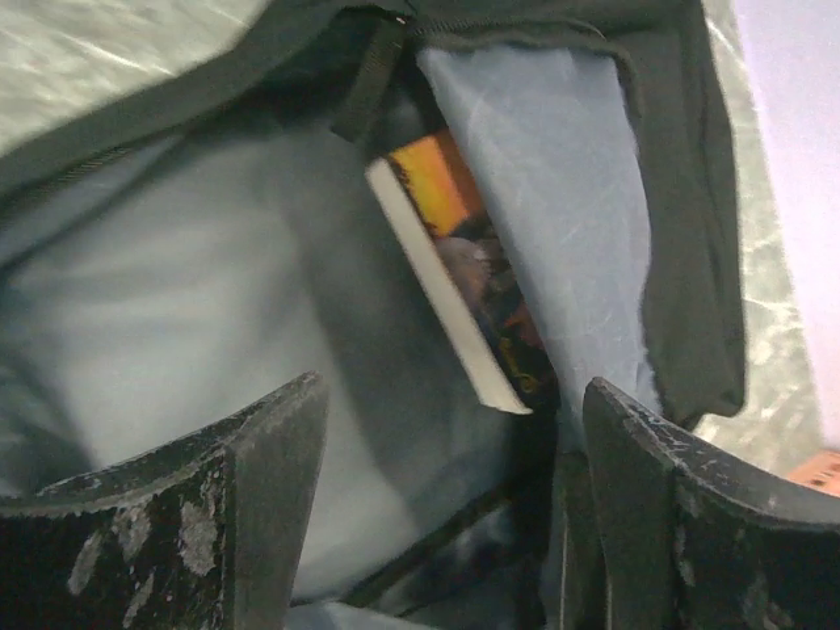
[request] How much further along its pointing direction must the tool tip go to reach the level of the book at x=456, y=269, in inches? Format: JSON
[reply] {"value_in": 3.5}
